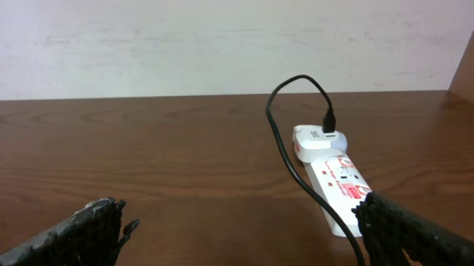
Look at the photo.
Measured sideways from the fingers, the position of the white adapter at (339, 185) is 5.1 in right.
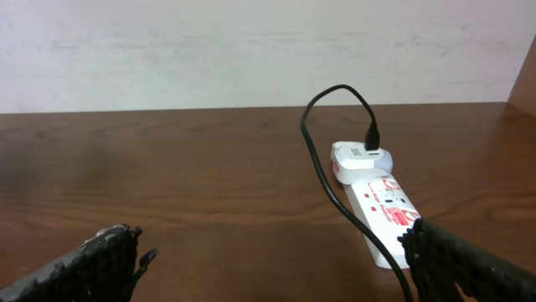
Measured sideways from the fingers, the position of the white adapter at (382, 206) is 5.1 in right.
